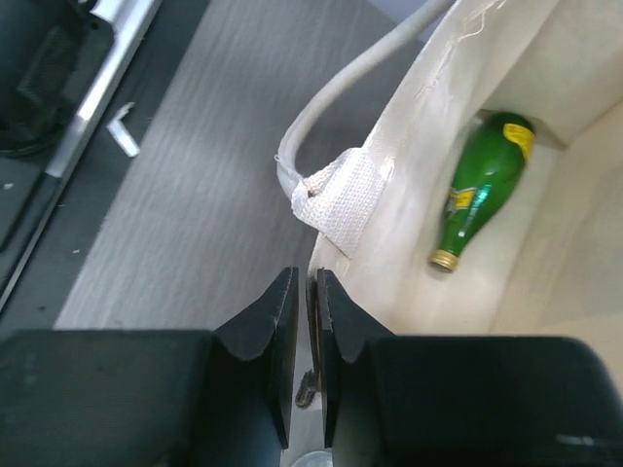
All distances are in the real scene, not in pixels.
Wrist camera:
Judging from the image, how far is point (265,19) from point (261,301)? Tell me briefly.

That's roughly 13.7 inches.

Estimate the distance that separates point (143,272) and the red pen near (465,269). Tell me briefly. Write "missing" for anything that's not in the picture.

missing

Does point (583,112) sit beyond the 8.9 inches mark from the camera? Answer yes or no.

Yes.

Point to a bottle. Write "missing" for anything that's not in the picture.

(482,185)

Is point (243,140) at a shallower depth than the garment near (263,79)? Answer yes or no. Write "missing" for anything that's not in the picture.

missing

please estimate depth for the bag near (428,263)
Tell me briefly. Write "missing" for anything that's not in the picture.

Roughly 16.2 inches from the viewpoint.

